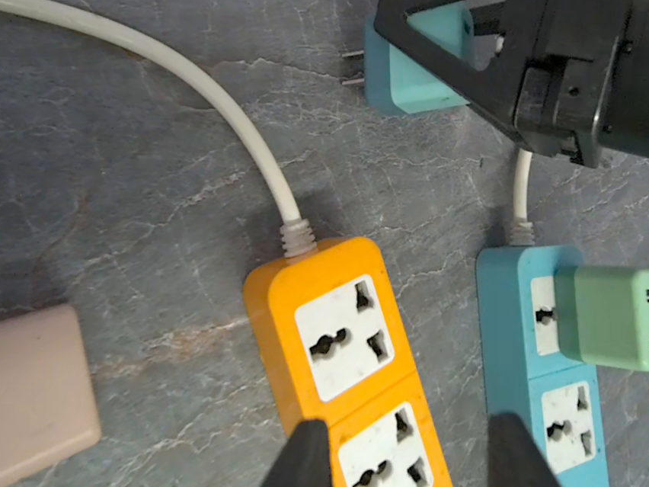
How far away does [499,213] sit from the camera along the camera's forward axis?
0.276m

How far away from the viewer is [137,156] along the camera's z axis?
0.204 metres

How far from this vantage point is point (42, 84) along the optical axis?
7.57 inches

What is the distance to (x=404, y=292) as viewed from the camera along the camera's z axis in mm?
250

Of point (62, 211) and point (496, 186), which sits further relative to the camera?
point (496, 186)

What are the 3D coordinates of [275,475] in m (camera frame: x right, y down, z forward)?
(-0.006, 0.032, 0.085)

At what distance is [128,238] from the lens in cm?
20.3

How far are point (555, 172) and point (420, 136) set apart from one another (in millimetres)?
101

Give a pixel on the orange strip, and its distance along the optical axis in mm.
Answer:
[345, 335], 207 mm

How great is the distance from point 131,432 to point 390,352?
3.73 inches

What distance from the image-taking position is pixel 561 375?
0.248 metres

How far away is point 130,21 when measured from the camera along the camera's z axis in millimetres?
203

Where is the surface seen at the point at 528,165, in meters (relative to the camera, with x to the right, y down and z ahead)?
(0.115, -0.041, 0.272)

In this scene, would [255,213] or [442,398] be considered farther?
[442,398]

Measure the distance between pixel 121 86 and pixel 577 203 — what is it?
0.257 meters

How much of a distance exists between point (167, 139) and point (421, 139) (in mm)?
121

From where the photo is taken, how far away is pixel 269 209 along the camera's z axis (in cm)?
22.4

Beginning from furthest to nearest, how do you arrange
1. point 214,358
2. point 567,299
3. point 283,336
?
point 567,299 → point 214,358 → point 283,336
